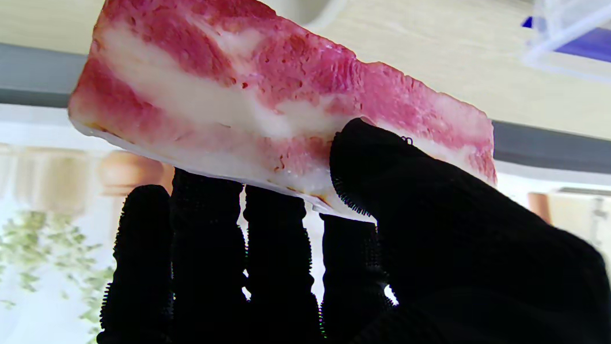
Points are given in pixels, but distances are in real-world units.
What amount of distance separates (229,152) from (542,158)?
740 millimetres

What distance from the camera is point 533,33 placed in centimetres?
21.6

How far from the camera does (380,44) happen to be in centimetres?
35.3

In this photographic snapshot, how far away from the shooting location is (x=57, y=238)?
1.154ft

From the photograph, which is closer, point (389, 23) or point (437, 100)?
point (437, 100)

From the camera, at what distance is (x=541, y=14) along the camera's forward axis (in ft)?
0.688

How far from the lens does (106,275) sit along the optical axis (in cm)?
35.4

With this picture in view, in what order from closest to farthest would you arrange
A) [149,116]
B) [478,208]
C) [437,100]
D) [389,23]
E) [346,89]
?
1. [478,208]
2. [149,116]
3. [346,89]
4. [437,100]
5. [389,23]

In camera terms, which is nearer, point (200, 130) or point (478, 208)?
point (478, 208)

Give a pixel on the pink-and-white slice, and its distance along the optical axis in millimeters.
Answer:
(236, 87), 91 millimeters

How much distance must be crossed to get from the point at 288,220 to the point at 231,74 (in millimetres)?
51

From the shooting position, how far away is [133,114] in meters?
0.084

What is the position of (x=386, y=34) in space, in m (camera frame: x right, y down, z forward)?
(0.084, -0.143, 0.335)

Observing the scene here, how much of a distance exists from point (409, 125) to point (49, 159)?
0.431 meters

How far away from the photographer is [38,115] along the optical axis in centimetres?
38.1

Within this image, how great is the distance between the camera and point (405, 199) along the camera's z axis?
0.229 feet

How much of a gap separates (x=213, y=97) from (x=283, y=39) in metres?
0.029

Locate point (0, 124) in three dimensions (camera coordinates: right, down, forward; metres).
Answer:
(-0.372, -0.059, 0.368)
